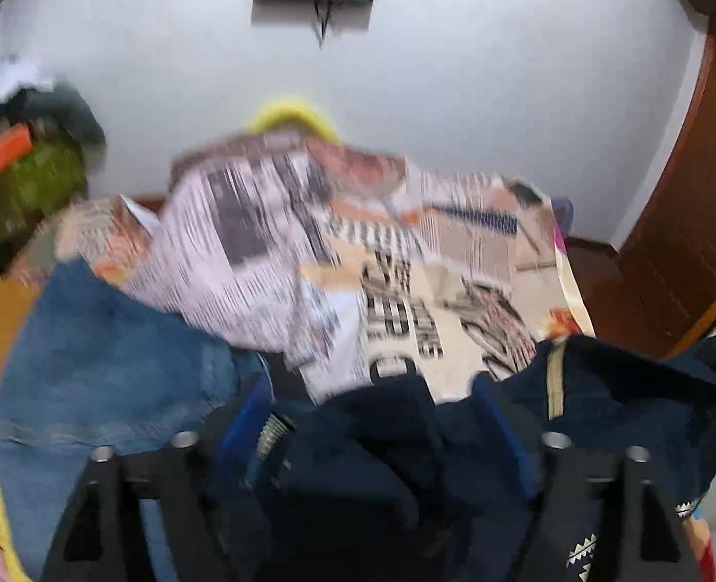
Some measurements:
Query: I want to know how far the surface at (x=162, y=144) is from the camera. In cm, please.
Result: 102.6 centimeters.
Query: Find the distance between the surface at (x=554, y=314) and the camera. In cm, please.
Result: 47.4 centimeters.
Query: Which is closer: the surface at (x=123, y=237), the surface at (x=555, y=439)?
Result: The surface at (x=555, y=439).
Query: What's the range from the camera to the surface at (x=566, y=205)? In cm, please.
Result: 113.3 centimeters.
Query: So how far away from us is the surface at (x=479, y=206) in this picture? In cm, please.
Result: 51.6 centimeters.
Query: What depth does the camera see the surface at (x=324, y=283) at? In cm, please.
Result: 34.7 centimeters.
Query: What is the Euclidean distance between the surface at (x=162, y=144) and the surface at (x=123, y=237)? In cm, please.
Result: 73.1 centimeters.
